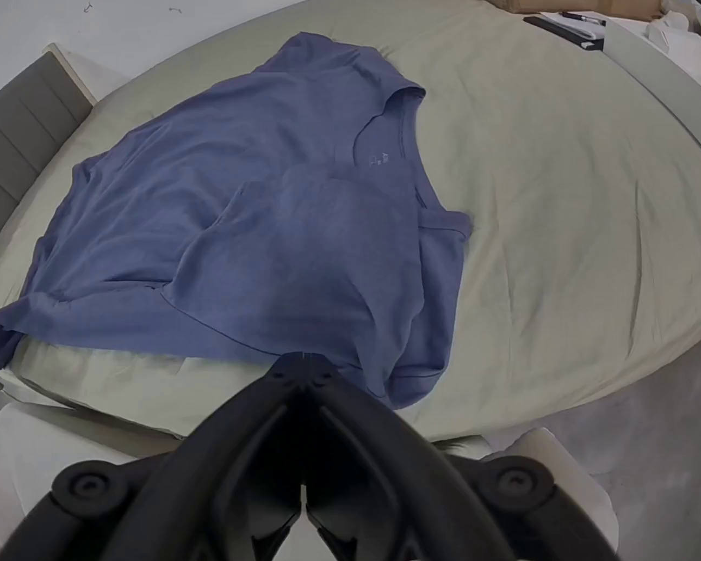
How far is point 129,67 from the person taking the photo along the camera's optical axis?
0.823 m

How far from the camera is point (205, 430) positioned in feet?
0.217

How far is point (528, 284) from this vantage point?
19.4cm

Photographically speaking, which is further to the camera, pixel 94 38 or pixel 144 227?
pixel 94 38

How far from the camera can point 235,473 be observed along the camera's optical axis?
5.7 centimetres

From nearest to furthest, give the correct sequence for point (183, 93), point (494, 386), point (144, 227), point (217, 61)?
point (494, 386)
point (144, 227)
point (183, 93)
point (217, 61)

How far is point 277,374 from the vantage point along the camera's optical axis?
0.096 meters

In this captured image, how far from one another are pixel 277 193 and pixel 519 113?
267mm

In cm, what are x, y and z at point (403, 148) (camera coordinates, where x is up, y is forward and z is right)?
(12.2, 27.4, 5.3)

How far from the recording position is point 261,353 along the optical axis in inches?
8.07

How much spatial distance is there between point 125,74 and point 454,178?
1395 mm

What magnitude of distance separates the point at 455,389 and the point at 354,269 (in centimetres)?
10.3

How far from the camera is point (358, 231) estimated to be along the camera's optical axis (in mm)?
230

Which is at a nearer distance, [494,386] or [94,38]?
[494,386]

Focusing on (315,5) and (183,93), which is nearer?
(183,93)

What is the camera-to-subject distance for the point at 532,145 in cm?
24.5

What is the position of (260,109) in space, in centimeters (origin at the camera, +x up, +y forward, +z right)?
(22.7, 35.7, -11.7)

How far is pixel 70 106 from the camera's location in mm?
747

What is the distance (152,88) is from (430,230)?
86.8 cm

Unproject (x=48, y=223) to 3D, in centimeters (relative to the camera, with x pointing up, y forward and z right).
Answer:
(8.4, 39.7, -58.4)

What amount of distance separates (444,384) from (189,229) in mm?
258

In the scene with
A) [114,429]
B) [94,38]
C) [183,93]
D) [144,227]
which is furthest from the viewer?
[94,38]

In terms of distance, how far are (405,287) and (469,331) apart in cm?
5.1
